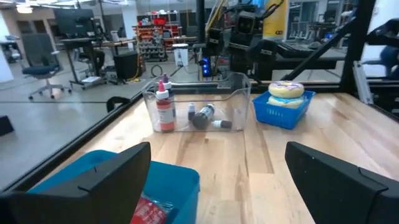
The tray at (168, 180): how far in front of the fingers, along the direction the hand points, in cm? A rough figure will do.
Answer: 13
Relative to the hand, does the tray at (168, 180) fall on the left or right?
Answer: left
